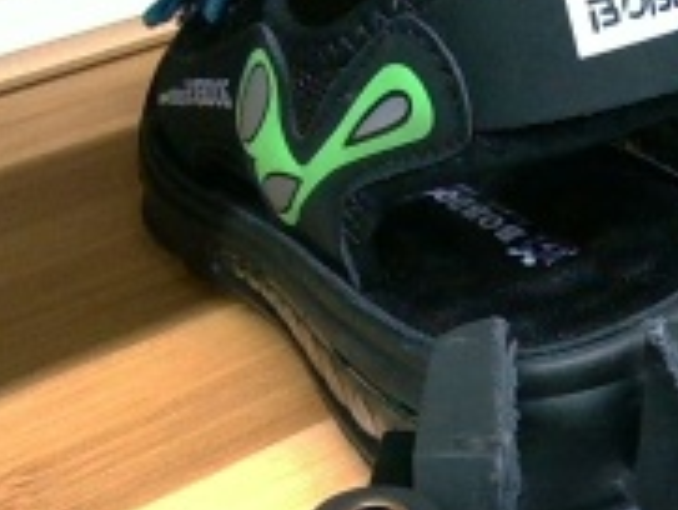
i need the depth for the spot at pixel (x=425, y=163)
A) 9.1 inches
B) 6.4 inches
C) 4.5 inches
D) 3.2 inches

C

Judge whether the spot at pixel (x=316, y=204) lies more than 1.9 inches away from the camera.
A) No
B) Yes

B

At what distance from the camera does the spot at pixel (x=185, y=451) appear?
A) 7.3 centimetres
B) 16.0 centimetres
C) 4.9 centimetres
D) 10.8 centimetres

B

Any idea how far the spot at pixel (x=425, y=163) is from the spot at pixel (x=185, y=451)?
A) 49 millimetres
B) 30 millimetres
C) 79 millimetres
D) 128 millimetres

C

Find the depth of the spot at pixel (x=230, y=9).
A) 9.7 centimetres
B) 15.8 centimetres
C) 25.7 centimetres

B

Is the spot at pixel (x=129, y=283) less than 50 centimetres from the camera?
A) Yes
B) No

A

